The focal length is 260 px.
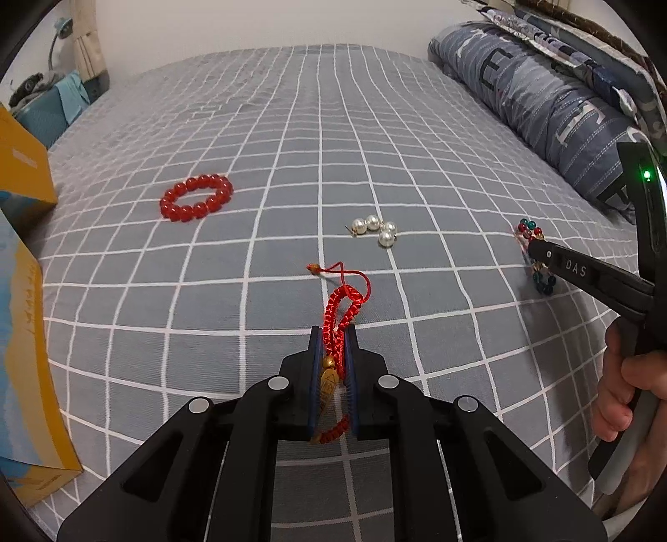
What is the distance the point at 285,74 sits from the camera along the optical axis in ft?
1.779

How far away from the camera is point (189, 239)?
0.181 meters

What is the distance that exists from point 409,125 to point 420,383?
0.414 metres

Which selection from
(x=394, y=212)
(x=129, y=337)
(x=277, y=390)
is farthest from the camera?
(x=394, y=212)

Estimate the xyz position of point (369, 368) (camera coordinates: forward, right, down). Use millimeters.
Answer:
(84, 13, 33)

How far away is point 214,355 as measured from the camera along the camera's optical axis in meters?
0.129

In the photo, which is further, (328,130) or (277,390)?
(328,130)

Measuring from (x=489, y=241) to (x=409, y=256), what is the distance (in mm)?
91

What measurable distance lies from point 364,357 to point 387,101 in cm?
55.6

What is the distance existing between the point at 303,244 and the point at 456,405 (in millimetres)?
147

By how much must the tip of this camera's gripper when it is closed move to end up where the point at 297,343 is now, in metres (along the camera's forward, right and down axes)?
(0.007, -0.019, 0.004)

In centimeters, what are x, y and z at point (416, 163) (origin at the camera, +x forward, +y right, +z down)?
(28.1, 10.4, -13.5)

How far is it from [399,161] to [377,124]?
14.0cm

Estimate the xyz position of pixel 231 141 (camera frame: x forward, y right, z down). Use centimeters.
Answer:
(29.3, -13.4, -17.7)

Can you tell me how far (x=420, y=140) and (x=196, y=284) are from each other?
0.360 metres

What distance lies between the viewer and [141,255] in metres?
0.168

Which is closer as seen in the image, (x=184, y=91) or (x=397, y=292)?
(x=397, y=292)

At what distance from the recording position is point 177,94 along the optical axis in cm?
48.3

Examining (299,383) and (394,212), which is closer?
(299,383)

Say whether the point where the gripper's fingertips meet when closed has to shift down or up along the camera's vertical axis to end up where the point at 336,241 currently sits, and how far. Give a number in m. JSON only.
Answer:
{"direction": "up", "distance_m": 0.059}

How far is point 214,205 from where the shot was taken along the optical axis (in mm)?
202

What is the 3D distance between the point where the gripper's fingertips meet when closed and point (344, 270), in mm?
55

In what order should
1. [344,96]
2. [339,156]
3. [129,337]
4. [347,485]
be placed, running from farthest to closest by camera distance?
[344,96] → [339,156] → [129,337] → [347,485]

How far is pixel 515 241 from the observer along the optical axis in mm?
207

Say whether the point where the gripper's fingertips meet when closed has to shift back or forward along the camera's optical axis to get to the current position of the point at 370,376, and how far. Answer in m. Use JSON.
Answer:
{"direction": "back", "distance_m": 0.051}

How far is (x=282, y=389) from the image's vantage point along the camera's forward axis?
7.0 centimetres

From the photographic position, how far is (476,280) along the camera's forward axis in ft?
0.572
